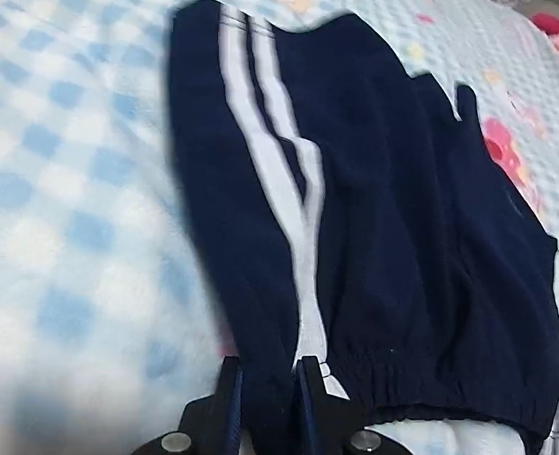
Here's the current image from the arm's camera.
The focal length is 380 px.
Looking at point (x=382, y=360) and point (x=193, y=312), what sits nearer the lens is point (x=193, y=312).
The real-world distance between point (x=523, y=339) and point (x=416, y=170) is approximately 0.115 metres.
Relative to the camera, point (x=160, y=399) sits at a depth of 0.094 metres.
The distance from the camera to point (x=463, y=10) is 0.758 metres.
Point (x=545, y=77) and point (x=523, y=339) differ in depth, and the closer of them is point (x=523, y=339).
The camera is separated from point (x=416, y=170) by 0.190 metres.
The real-world distance between point (x=160, y=399) and point (x=193, y=312) is approximately 0.030 metres.
Straight-line distance, point (x=463, y=10) to point (x=545, y=77): 0.256 metres.
